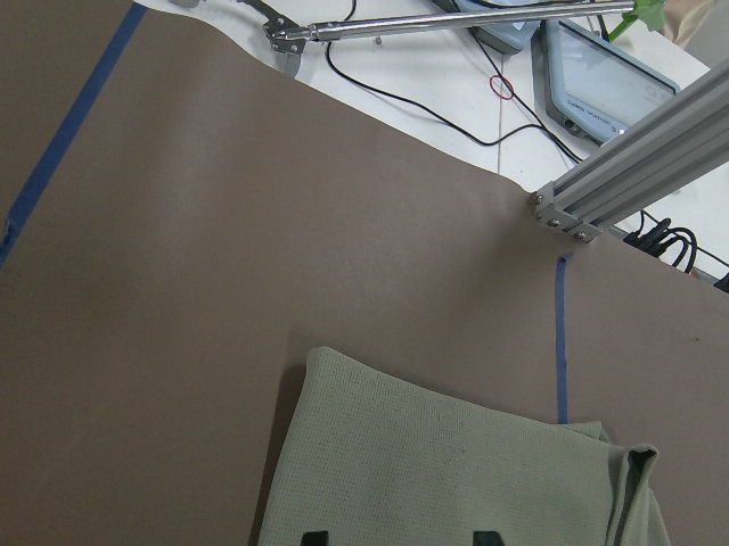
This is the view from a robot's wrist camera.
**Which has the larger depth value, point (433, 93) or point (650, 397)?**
Point (433, 93)

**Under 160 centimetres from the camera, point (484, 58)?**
Yes

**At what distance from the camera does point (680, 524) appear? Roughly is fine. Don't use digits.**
Forty-three centimetres

